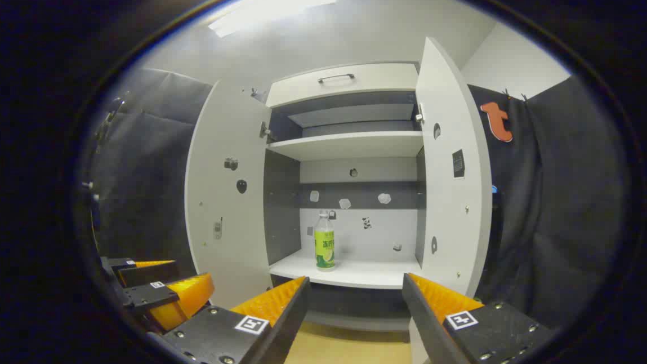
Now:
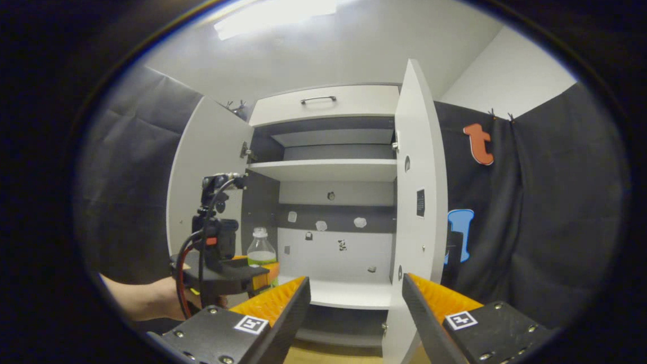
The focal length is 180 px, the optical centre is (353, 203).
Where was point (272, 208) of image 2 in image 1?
[294, 188]
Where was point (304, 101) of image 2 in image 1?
[321, 79]
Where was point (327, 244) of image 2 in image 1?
[351, 222]
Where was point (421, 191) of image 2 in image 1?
[458, 152]
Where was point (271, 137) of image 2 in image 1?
[288, 118]
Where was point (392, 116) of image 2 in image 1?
[412, 91]
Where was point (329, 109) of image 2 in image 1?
[347, 85]
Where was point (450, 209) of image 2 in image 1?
hidden
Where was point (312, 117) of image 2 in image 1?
[331, 94]
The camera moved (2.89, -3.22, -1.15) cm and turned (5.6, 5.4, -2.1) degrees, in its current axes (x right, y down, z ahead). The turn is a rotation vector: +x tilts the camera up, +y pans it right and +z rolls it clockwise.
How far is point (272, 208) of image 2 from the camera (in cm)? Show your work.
In image 1: (294, 188)
Lens distortion: small
With the camera's turn undone = (294, 188) rotated by (-5.6, -5.4, 2.1) degrees = (275, 203)
Shift in y = 203 − 208 = -5 px, too small to triangulate
Estimated depth ≈ 70.1 cm
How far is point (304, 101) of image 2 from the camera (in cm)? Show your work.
In image 1: (321, 79)
Lens distortion: too large to triangulate
Estimated depth ≈ 47.3 cm
